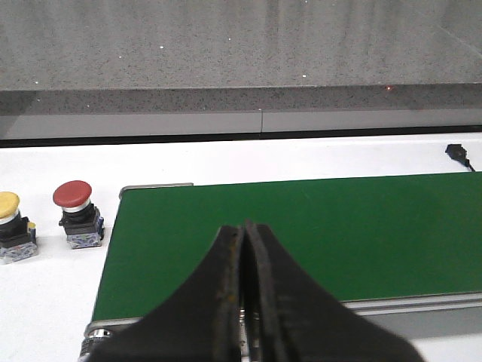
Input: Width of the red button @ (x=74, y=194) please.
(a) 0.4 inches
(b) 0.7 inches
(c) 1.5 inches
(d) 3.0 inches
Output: c
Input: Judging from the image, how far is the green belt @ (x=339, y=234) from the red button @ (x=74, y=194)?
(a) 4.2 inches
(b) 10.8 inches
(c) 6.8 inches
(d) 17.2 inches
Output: b
